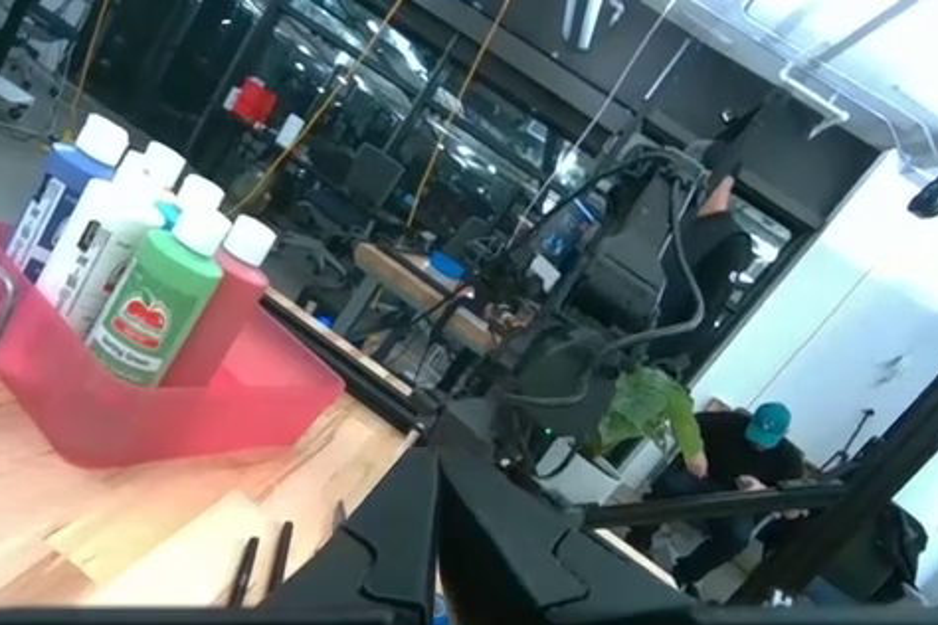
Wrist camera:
In 3D, how far are the fingertips from the pink tray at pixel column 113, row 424?
A. 0.310m
B. 0.595m
C. 0.162m
D. 0.084m
A
